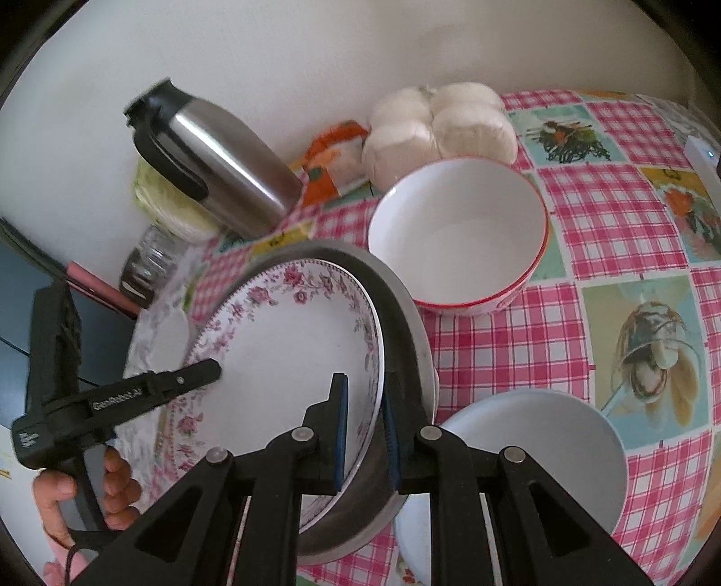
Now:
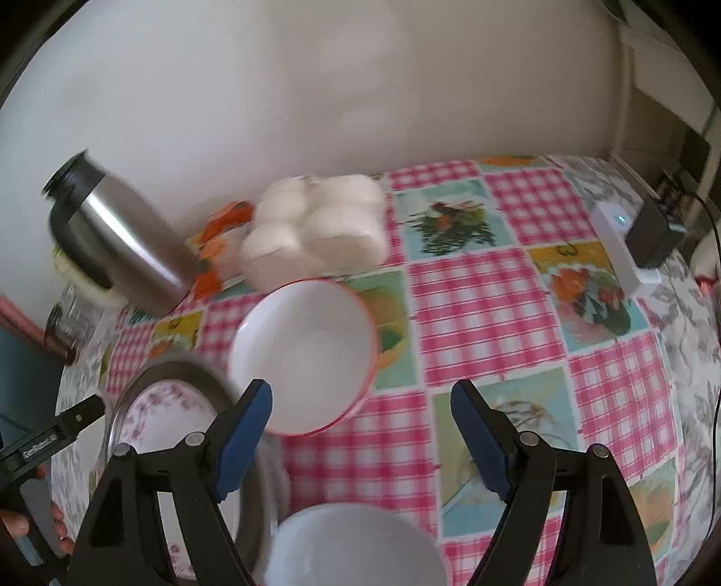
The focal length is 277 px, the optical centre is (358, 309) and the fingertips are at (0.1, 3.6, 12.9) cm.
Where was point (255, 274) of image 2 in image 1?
[383, 168]
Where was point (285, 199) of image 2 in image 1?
[407, 102]
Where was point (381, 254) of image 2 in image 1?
[513, 153]
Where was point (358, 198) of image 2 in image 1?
[485, 100]
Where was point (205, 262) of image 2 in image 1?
[316, 170]
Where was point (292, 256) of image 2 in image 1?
[425, 148]
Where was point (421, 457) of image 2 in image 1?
[575, 355]
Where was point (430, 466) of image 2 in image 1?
[586, 366]
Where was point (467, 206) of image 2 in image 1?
[577, 126]
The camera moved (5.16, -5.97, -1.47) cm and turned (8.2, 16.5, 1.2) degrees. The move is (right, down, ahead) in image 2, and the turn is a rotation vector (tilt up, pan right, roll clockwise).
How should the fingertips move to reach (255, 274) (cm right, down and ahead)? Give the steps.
Match in image 1: (383, 168)
Lens distortion: too large to triangulate
Depth ≈ 25.5 cm
Right of the camera ≈ -10.0 cm
Down from the camera ≈ -3.4 cm
From the fingertips = (right, down, depth) − fingertips = (-10.0, -3.4, 25.5) − (0.1, 3.6, 12.9) = (-10.1, -7.0, 12.6) cm
Would closing now pinch that exact spot? no
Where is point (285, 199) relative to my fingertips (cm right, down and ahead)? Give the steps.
Match in image 1: (407, 102)
Lens distortion: too large to triangulate
Depth ≈ 26.6 cm
Right of the camera ≈ -7.6 cm
Down from the camera ≈ -11.5 cm
From the fingertips = (right, down, depth) − fingertips = (-7.6, -11.5, 26.6) − (0.1, 3.6, 12.9) = (-7.7, -15.1, 13.7) cm
Would closing now pinch that exact spot? no
